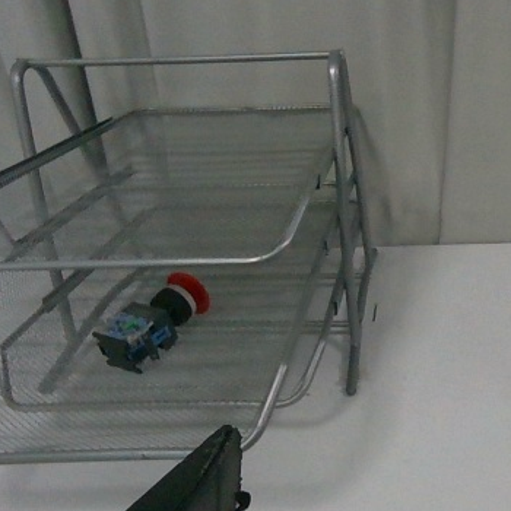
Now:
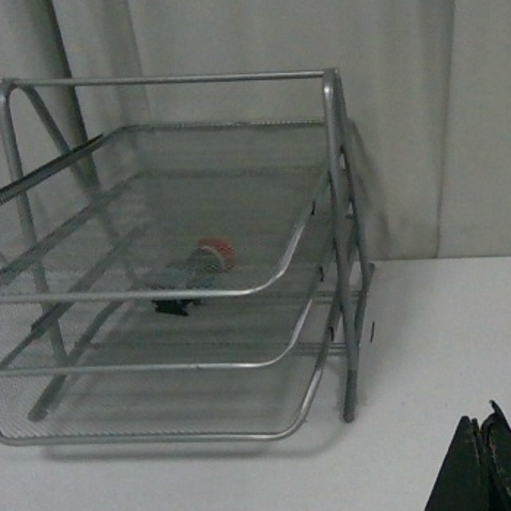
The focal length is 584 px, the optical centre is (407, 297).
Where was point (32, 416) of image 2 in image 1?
[43, 389]
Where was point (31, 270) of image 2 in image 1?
[44, 244]
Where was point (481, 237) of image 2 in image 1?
[482, 222]
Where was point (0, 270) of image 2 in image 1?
[15, 243]
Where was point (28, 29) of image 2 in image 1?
[41, 14]
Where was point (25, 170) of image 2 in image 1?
[38, 148]
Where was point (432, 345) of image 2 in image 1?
[433, 324]
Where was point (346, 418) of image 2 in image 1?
[349, 391]
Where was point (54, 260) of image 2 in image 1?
[66, 235]
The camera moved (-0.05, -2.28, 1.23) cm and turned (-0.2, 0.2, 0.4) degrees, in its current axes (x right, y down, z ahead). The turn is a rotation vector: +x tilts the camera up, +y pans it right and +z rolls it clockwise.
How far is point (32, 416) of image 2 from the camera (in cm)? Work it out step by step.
In image 1: (43, 389)
Lens distortion: too large to triangulate
Estimated depth ≈ 51.3 cm
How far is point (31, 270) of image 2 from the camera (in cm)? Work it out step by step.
In image 1: (44, 244)
Lens distortion: too large to triangulate
Estimated depth ≈ 44.3 cm
